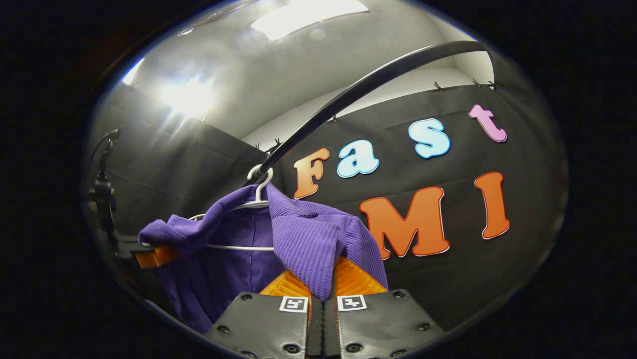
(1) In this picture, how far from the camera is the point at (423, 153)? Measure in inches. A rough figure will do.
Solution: Around 24 inches
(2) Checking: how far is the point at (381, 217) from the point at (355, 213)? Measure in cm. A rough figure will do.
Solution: Around 13 centimeters
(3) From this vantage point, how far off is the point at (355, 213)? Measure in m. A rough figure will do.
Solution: Around 0.72 meters
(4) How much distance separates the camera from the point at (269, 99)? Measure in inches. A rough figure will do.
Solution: Around 76 inches
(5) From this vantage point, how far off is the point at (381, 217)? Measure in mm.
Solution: Around 643 millimeters
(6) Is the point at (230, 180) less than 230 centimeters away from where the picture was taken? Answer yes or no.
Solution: Yes
